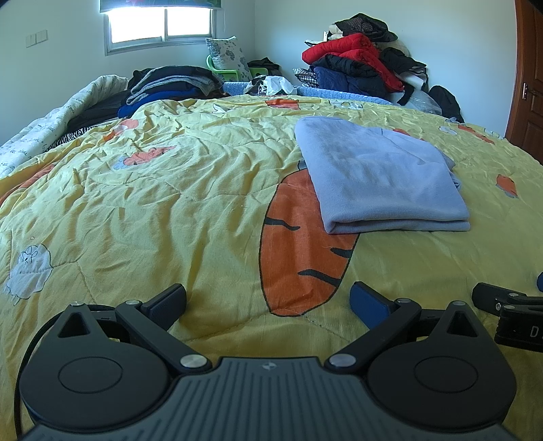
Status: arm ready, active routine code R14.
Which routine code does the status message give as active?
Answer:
The active routine code is R14.
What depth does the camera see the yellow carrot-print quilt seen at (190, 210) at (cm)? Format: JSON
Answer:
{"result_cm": 21.6}
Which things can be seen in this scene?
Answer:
Yellow printed quilt, folded cloth, piles of clothes, window, black gripper
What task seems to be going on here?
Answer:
Folding laundry
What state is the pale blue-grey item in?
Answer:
Folded, with some creases
